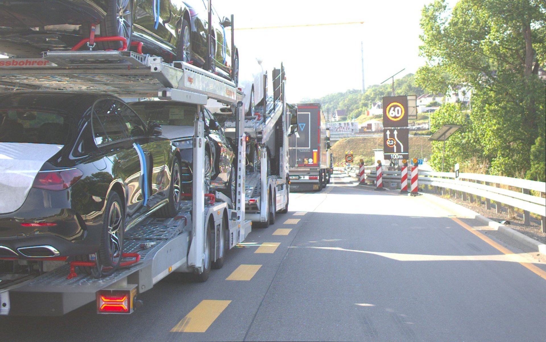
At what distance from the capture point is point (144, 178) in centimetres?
897

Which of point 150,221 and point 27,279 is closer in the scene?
point 27,279

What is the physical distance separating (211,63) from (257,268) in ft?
10.1

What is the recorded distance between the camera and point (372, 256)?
1454 centimetres

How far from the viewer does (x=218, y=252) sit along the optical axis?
11.7m

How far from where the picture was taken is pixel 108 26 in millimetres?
7523

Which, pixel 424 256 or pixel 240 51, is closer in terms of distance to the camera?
pixel 424 256

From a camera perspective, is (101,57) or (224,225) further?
(224,225)

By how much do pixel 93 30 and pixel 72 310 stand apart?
6.92 ft

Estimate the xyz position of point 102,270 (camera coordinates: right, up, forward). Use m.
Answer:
(-1.29, -0.78, 7.47)

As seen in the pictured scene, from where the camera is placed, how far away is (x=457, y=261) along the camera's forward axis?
45.5ft

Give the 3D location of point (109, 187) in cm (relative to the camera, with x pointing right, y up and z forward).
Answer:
(-129, -16, 779)

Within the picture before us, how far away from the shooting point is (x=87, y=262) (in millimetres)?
7483

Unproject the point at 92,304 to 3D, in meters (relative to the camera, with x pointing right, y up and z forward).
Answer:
(-1.27, -0.97, 6.95)

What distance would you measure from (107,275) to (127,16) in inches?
83.2

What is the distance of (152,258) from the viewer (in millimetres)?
8689

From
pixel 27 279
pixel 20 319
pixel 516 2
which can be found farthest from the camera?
pixel 516 2

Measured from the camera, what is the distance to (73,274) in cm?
752

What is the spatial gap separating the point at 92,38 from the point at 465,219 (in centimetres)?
1623

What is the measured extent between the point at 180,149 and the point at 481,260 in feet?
15.5

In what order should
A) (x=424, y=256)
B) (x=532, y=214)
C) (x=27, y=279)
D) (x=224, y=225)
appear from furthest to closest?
1. (x=532, y=214)
2. (x=424, y=256)
3. (x=224, y=225)
4. (x=27, y=279)

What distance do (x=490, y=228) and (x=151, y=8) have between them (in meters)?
12.1

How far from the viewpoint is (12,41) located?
8.61 metres
